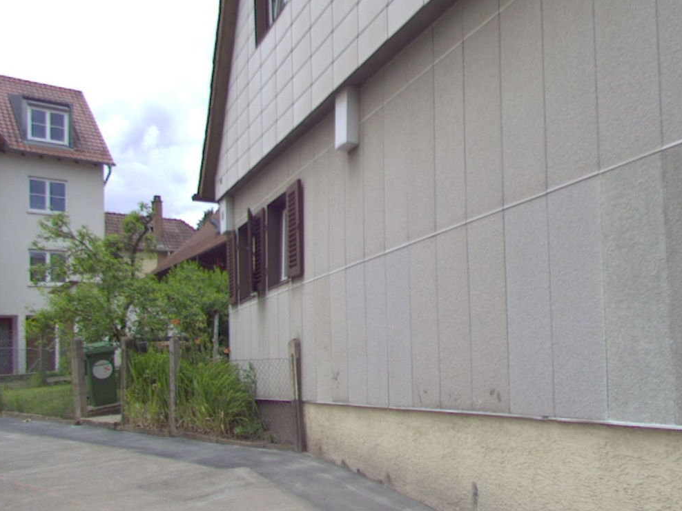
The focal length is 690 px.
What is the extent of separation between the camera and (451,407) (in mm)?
4624

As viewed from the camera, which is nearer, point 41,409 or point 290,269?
point 290,269

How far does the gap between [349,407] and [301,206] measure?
2.37m

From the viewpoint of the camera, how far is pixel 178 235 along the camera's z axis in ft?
153

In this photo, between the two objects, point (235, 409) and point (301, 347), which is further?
point (235, 409)

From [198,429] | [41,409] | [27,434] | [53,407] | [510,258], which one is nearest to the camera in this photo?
[510,258]

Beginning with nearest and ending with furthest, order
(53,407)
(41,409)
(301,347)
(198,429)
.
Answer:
(301,347) < (198,429) < (41,409) < (53,407)

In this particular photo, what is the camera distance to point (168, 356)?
9.03 meters

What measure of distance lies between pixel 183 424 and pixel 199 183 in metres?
3.71

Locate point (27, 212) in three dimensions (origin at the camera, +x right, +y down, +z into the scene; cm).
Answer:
(-1196, -155, 2822)

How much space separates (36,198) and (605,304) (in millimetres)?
31697

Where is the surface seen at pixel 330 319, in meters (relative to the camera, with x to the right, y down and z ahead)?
(-0.10, 0.62, 6.77)

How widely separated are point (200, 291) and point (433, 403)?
978 centimetres

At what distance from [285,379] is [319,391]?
45.1 inches

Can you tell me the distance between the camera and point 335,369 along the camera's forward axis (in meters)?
6.54

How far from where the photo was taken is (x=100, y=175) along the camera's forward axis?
98.0 feet

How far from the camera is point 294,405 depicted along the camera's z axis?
7421 millimetres

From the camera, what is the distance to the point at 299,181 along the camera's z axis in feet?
25.6

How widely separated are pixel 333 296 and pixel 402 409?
1.76 m

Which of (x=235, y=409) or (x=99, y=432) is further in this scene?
(x=99, y=432)

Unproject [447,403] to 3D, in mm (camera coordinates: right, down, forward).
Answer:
(739, 996, 4657)

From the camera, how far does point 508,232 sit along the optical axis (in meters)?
4.16

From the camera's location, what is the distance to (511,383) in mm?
4033
